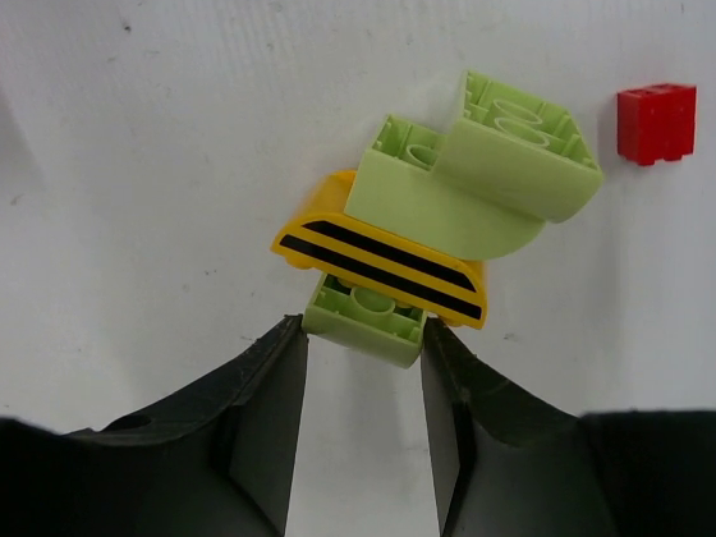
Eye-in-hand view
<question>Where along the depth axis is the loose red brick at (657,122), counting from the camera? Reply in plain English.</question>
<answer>About 14 centimeters.</answer>
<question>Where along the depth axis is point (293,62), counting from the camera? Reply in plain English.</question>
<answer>About 15 centimeters.</answer>
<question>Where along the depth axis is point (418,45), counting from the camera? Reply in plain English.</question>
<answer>About 15 centimeters.</answer>
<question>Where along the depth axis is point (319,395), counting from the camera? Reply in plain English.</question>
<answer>About 20 centimeters.</answer>
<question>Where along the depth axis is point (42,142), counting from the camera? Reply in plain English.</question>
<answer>About 17 centimeters.</answer>
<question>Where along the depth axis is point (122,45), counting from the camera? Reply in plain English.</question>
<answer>About 16 centimeters.</answer>
